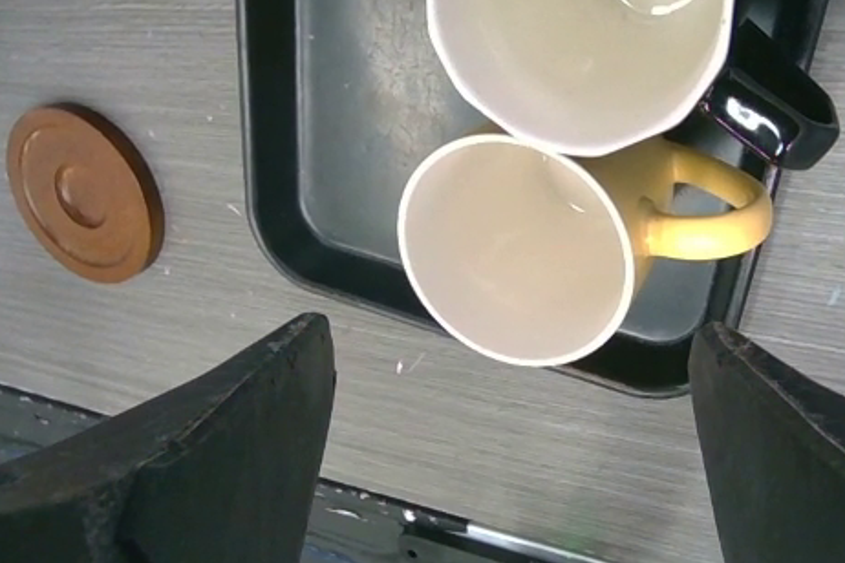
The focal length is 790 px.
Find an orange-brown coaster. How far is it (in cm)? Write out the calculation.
Pixel: (81, 180)
Edge pixels: (31, 112), (138, 272)
Size in the image = √((138 - 31)² + (272 - 112)²) = 192 px
Actual size ≈ 10.8 cm
Distance = focal length · actual size / size in the image = 790 · 10.8 / 192 = 44.4 cm
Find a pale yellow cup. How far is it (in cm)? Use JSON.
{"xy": [538, 229], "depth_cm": 28.6}
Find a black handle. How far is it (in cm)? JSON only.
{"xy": [765, 101], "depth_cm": 20.7}
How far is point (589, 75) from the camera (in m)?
0.25
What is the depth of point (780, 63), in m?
0.23
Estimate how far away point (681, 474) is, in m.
0.39
